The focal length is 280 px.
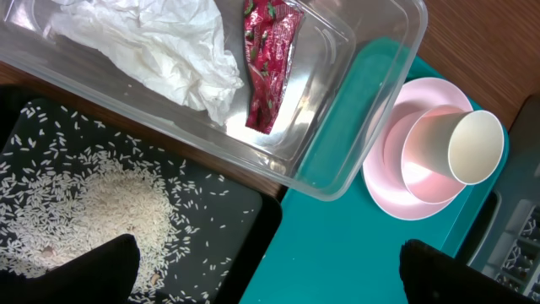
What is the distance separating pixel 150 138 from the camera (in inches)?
10.87

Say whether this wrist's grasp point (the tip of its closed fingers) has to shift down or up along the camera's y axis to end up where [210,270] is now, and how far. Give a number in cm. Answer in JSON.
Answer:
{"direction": "down", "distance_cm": 10.4}

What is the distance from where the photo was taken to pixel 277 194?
331 mm

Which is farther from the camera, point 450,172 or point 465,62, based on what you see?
point 465,62

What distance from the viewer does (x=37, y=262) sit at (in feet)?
0.86

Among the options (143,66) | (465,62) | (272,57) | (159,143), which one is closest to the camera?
(143,66)

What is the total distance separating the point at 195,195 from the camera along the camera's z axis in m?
0.30

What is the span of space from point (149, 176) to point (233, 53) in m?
0.15

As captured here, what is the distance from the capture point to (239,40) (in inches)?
10.87

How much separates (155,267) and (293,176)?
182mm

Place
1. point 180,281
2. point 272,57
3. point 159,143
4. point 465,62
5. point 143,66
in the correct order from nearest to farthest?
1. point 143,66
2. point 272,57
3. point 159,143
4. point 180,281
5. point 465,62

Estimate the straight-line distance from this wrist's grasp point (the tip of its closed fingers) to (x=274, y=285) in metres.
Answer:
0.28

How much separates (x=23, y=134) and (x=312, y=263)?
34.0 centimetres

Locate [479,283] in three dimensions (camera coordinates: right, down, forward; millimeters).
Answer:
(49, 31, 64)

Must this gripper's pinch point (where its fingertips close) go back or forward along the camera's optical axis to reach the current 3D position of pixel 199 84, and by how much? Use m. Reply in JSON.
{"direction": "forward", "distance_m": 0.156}

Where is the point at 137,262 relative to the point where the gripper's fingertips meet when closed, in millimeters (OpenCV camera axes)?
(-47, 5, 1)

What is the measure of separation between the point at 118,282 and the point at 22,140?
0.25 metres

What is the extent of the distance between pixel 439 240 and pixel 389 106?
30.2cm

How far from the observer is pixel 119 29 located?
8.72 inches

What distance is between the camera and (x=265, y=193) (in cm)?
32.4

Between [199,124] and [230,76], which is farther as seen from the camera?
[199,124]

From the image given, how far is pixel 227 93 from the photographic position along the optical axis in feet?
0.87

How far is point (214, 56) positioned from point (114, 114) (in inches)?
4.44

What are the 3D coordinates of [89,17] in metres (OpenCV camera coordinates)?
(-0.143, -0.107, 0.214)

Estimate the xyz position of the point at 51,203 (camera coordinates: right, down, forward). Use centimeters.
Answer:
(-21.0, 4.8, 25.8)

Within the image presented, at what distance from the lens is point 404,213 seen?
1.198 feet
